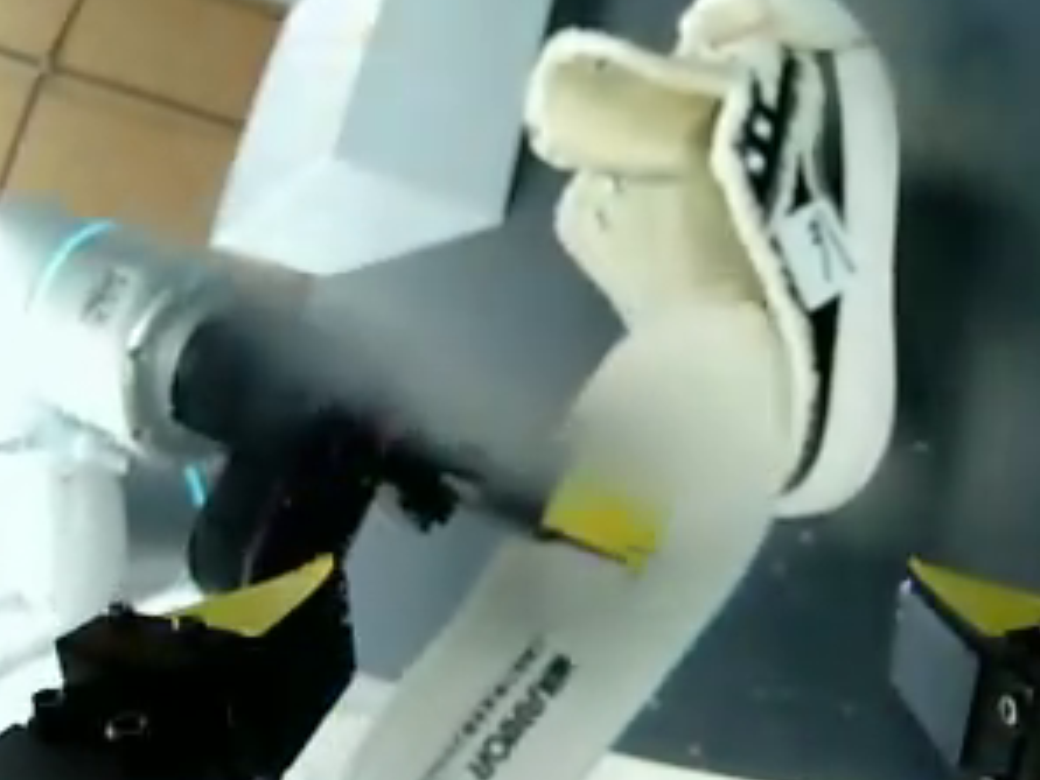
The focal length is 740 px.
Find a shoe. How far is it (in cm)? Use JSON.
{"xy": [733, 162], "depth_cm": 24.1}
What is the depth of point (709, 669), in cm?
31.0
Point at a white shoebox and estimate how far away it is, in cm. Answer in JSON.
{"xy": [383, 134], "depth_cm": 47.6}
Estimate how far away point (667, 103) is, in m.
0.31
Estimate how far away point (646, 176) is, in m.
0.31
